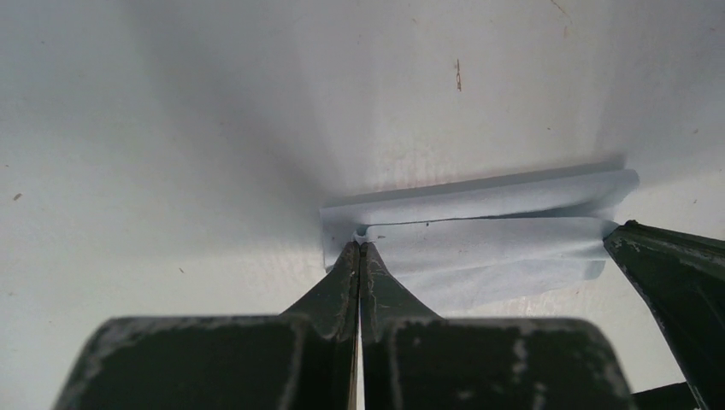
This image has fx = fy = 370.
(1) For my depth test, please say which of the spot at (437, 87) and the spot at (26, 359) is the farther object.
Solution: the spot at (26, 359)
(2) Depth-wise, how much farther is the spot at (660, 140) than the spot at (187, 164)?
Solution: 3.1 cm
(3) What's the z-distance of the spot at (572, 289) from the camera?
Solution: 19.5 cm
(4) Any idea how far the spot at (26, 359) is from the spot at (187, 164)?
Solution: 11.5 cm
